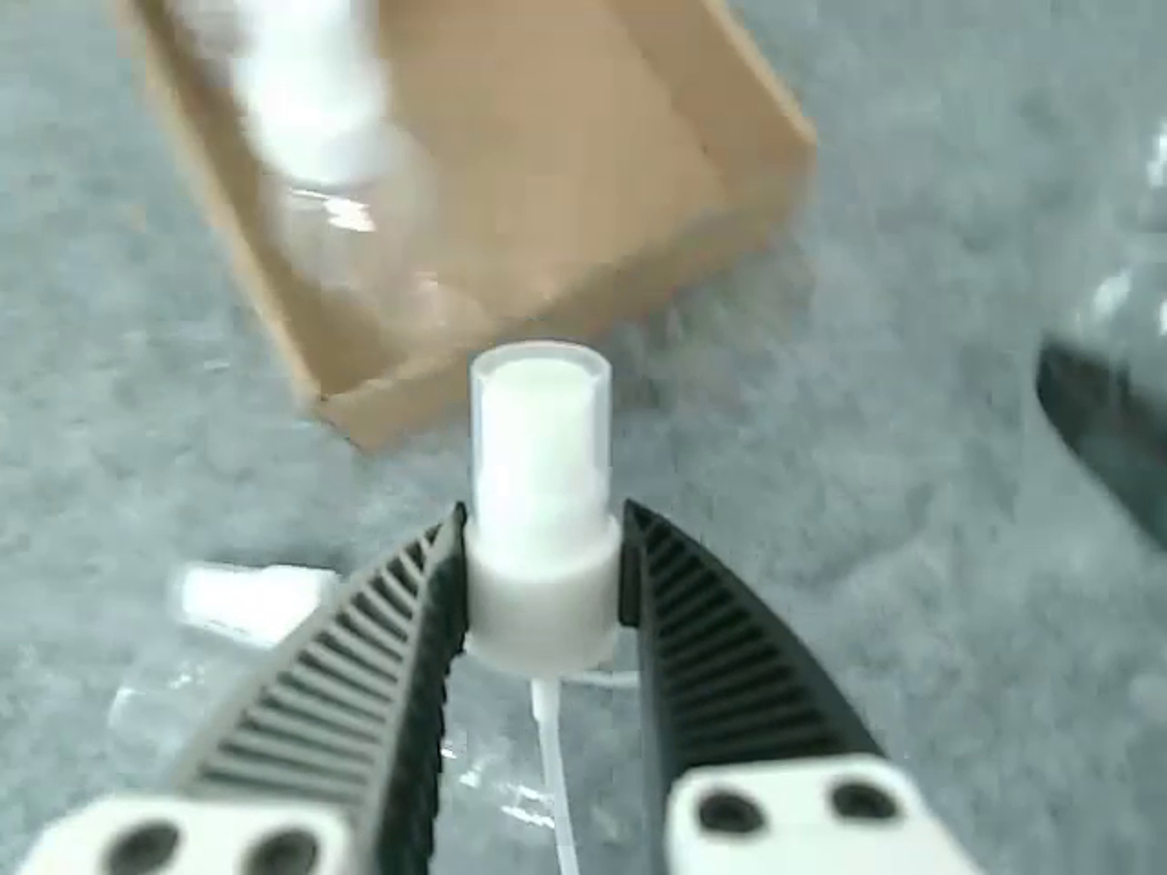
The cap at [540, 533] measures 2 centimeters across.
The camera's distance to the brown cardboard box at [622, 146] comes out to 32 centimeters.
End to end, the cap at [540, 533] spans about 5 centimeters.
